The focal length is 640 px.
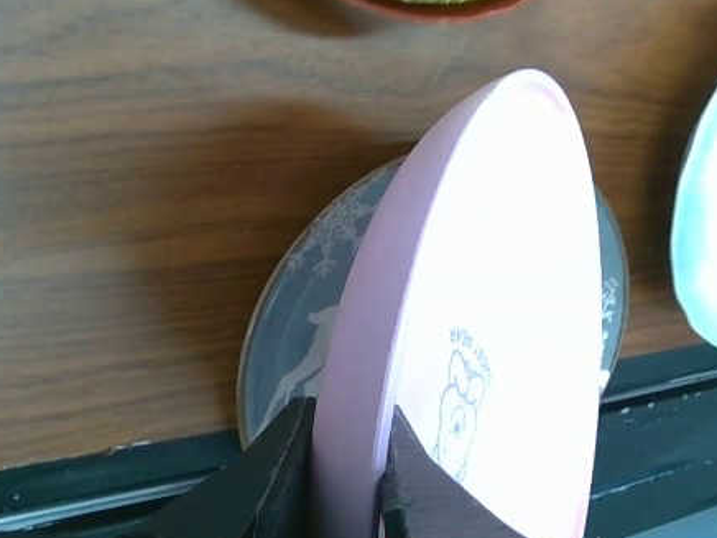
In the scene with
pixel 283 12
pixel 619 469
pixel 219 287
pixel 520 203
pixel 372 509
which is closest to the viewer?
pixel 372 509

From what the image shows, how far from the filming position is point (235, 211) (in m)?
0.256

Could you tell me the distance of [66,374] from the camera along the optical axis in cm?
24.9

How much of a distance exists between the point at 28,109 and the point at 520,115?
0.519 ft

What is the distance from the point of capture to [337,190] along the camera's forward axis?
271mm

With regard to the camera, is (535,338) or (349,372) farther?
(535,338)

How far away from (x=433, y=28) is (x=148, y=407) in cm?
19.5

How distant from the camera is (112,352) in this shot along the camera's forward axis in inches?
10.00

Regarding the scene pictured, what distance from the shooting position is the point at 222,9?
0.230 m

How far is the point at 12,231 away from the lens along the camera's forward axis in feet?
0.739

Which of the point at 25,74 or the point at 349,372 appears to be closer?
the point at 349,372

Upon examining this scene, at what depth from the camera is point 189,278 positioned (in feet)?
0.843

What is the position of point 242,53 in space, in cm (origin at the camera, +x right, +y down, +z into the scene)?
(-4.2, -7.8, 23.8)

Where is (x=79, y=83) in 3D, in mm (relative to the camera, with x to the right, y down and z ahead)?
(-93, -62, 219)

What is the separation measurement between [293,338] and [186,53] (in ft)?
0.379

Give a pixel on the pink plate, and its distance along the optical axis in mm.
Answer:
(487, 283), 205 mm

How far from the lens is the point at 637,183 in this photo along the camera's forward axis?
34.3 centimetres

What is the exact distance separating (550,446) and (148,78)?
0.202 meters
